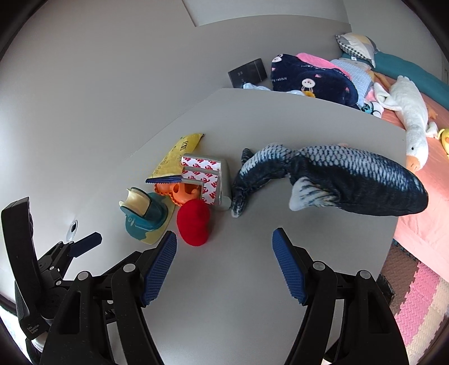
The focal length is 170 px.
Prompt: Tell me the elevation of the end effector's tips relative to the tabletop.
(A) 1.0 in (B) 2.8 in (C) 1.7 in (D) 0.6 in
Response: C

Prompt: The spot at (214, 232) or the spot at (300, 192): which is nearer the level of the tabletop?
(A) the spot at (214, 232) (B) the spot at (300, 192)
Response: A

